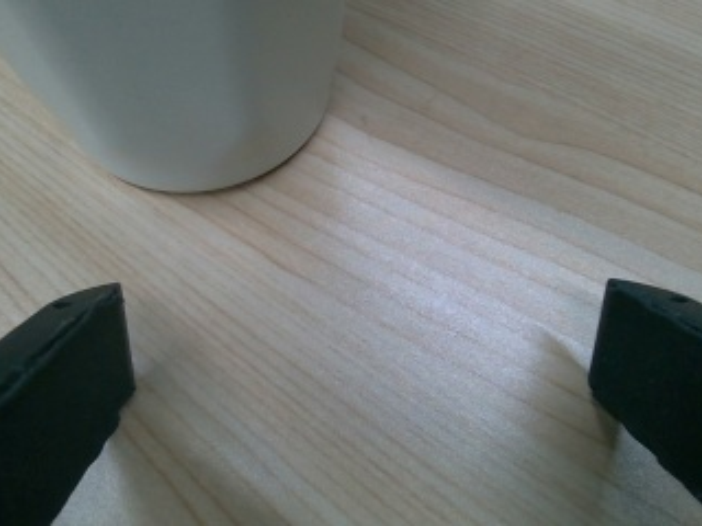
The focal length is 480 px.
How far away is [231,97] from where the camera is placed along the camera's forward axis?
0.088 meters

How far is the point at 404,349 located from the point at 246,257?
40 mm

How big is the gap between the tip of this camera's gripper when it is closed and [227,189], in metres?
0.040

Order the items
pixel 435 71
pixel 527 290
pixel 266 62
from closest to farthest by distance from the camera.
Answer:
pixel 266 62, pixel 527 290, pixel 435 71

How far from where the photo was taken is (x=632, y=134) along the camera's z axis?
0.423 ft

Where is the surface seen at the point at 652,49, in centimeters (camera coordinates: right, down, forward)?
(8.8, -6.3, 14.5)

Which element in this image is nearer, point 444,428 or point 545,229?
point 444,428

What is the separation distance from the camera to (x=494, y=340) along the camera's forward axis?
102 mm

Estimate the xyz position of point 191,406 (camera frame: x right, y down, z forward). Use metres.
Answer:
(-0.031, 0.028, 0.092)

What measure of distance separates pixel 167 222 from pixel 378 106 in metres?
0.063

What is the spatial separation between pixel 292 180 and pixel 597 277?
0.241ft

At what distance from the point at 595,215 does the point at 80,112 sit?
115mm

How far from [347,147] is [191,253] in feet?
0.155

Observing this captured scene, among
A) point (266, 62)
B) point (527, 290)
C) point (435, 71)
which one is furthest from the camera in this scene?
point (435, 71)

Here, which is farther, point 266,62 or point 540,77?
point 540,77

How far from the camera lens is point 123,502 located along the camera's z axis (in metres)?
0.083

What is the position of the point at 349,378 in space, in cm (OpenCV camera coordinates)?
(0.0, 2.3, 9.6)

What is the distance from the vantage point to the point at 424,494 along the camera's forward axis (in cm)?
8.8

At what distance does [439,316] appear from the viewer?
10.3cm

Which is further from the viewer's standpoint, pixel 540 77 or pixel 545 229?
pixel 540 77

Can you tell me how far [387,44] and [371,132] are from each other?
34 mm

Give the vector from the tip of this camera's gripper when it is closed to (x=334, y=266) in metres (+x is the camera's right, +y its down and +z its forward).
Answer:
(-0.005, -0.006, -0.006)

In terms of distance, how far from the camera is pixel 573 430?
3.72 inches

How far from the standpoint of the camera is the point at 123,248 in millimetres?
106

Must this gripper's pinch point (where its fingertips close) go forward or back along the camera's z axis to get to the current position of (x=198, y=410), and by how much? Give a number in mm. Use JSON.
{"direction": "back", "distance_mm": 21}

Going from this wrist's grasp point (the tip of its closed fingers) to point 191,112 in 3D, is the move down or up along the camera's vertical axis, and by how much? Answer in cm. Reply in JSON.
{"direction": "up", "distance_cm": 3.5}

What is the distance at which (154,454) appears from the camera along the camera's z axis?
87 mm
